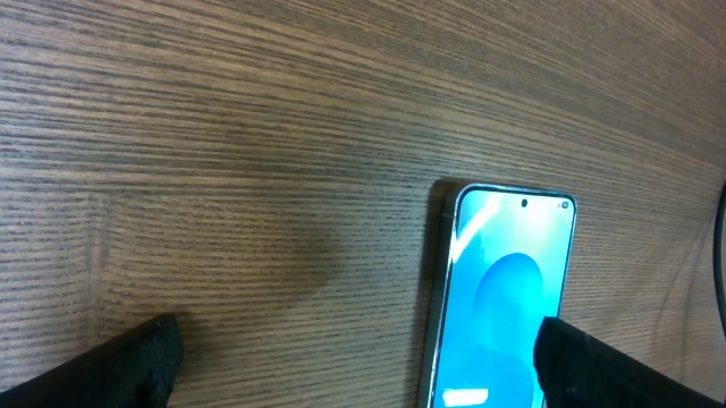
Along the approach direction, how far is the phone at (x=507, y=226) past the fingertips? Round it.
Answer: 6 cm
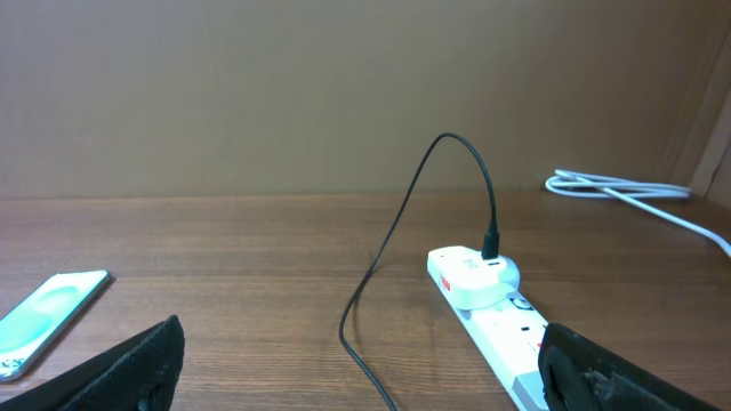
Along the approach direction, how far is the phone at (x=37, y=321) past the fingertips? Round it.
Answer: 21 cm
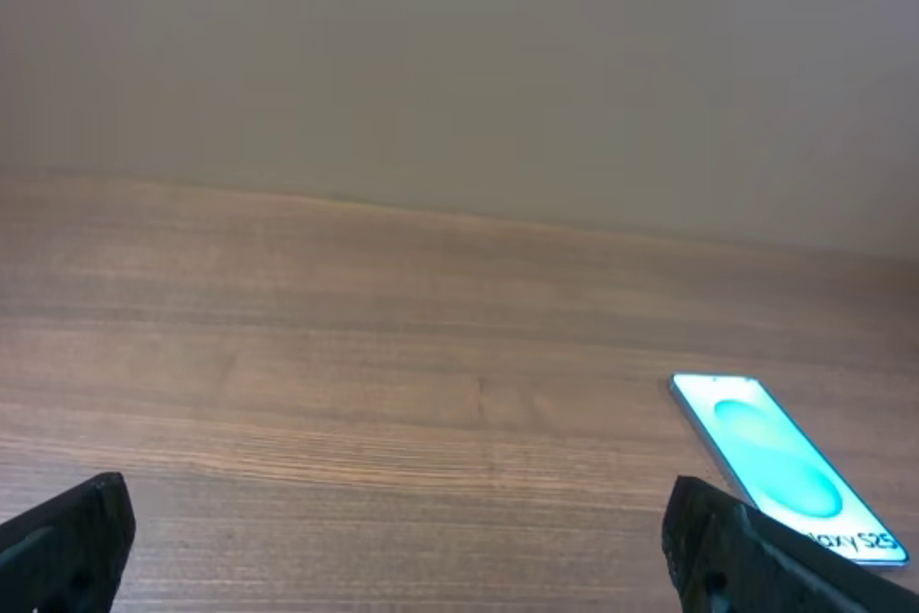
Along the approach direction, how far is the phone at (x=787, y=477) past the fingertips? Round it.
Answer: 17 cm
